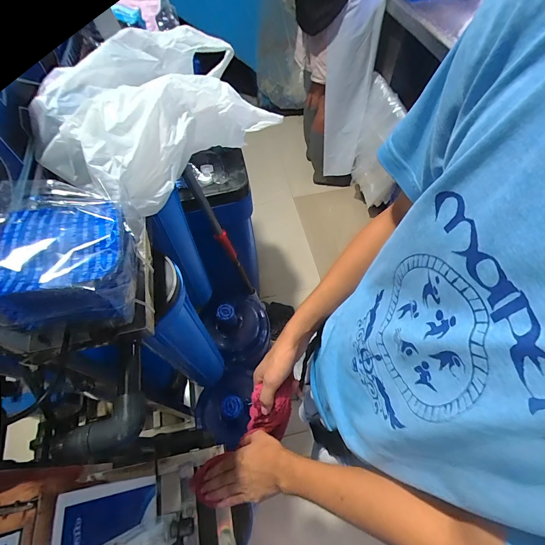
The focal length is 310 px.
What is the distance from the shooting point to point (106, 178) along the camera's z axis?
0.36 meters

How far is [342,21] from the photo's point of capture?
1280 mm

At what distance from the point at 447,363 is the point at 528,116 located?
0.16 meters

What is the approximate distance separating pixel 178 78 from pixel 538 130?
0.40m

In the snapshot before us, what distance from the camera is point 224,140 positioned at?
19.45 inches

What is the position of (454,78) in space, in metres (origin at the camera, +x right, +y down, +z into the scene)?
(0.141, -0.150, 0.239)

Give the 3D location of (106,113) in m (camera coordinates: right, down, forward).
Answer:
(-0.197, -0.189, 0.365)

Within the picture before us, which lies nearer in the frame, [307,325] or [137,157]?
[137,157]

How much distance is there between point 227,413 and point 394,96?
1455mm

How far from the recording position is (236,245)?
1002 millimetres

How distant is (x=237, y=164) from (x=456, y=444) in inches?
31.30

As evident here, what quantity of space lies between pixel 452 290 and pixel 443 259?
0.02 meters

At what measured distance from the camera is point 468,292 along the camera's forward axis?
0.21 metres

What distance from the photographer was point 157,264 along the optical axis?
0.42m

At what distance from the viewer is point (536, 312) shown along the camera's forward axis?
169 millimetres

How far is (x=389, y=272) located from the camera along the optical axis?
32.0 cm

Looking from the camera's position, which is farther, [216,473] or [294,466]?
[216,473]

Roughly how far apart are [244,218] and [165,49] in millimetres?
485

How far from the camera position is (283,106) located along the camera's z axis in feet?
8.29

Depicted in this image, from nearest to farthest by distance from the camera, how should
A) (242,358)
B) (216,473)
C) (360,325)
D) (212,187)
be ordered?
(360,325)
(216,473)
(212,187)
(242,358)

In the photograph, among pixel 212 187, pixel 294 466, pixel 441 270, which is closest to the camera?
pixel 441 270

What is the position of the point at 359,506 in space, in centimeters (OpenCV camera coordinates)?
(9.5, 25.5, 33.6)

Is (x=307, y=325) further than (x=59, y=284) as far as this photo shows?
Yes
